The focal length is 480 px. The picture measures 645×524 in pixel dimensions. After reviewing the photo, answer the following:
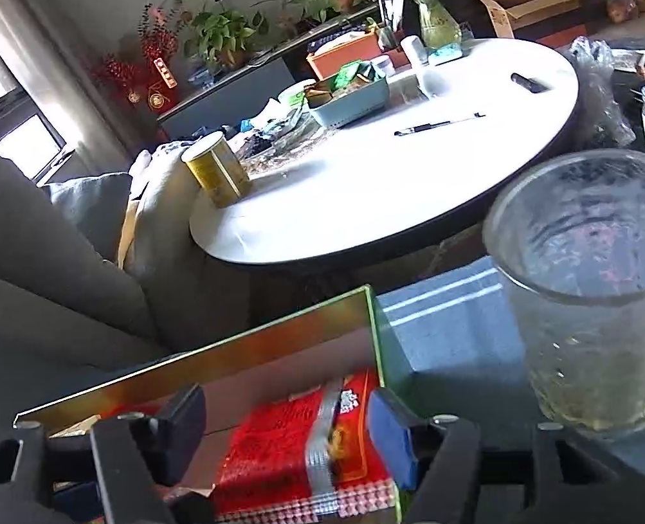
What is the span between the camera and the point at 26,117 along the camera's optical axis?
6.102ft

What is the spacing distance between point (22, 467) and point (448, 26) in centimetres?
108.5

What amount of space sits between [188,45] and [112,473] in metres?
2.389

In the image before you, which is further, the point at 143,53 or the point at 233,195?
the point at 143,53

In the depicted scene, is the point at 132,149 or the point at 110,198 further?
the point at 132,149

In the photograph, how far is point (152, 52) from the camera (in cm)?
201.0

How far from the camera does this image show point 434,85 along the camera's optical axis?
0.852 metres

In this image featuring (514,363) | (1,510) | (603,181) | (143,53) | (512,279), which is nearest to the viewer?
(1,510)

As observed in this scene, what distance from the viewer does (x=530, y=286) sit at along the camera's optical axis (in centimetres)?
13.8

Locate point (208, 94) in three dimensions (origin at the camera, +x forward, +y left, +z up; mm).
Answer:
(2120, 528, 800)

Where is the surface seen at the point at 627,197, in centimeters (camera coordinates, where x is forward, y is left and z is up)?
(16.2, -12.2, 2.7)

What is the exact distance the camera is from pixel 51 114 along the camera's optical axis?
1920 millimetres

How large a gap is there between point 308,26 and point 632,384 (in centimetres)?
231.4

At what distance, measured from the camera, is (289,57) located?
209.8 centimetres

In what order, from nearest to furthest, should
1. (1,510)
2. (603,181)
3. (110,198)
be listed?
1. (1,510)
2. (603,181)
3. (110,198)

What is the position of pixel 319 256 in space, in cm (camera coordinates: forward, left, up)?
(58.5, 0.3, 0.6)

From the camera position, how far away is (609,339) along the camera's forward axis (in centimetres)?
13.0

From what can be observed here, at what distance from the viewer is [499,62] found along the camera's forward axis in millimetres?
806

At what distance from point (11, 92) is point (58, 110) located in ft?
0.857

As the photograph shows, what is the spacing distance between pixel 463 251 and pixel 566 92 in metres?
0.317

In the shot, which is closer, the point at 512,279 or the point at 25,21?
the point at 512,279

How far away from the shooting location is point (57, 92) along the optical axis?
6.147 feet
